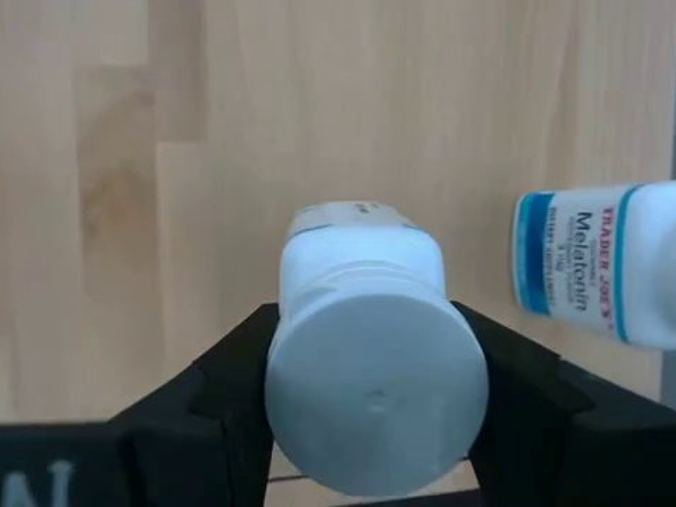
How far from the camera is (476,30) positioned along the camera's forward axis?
178mm

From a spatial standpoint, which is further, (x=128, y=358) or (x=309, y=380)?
(x=128, y=358)

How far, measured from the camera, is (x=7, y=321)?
277 mm

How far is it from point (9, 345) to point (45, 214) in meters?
0.086

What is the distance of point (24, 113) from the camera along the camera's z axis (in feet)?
0.888

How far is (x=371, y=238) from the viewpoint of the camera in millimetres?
97

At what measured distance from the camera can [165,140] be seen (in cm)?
29.1

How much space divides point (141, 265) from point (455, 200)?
0.685 ft

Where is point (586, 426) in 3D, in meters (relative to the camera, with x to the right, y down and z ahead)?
(0.031, 0.022, 0.059)

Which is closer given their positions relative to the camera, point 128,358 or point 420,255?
point 420,255

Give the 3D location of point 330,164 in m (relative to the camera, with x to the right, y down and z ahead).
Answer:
(-0.003, -0.032, 0.167)

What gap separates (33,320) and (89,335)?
0.115 feet

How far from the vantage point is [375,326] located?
0.249ft

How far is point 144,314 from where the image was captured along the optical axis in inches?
11.66

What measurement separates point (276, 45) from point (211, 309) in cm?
19.3

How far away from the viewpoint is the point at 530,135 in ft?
0.610

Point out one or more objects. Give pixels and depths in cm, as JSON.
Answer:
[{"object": "white medicine bottle", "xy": [371, 358], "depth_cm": 7.6}]

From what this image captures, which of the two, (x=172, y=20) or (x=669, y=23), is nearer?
(x=669, y=23)
